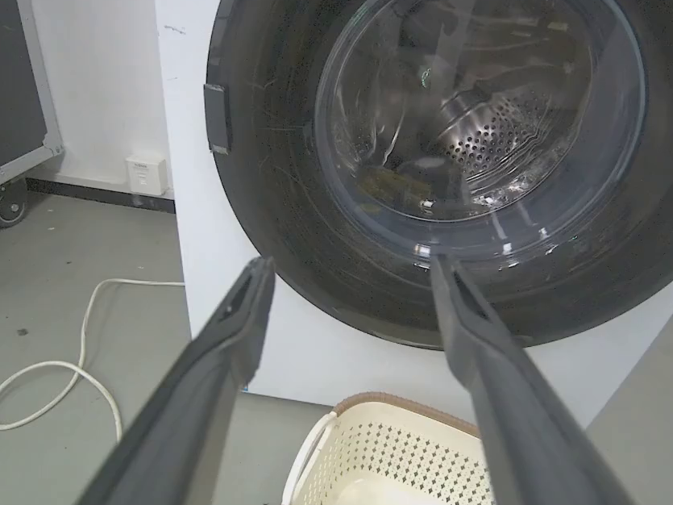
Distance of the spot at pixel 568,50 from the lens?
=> Roughly 340 millimeters
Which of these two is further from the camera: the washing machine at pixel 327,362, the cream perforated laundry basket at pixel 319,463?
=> The washing machine
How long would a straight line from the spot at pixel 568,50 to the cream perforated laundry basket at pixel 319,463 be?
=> Roughly 513 millimeters
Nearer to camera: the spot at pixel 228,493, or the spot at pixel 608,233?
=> The spot at pixel 608,233
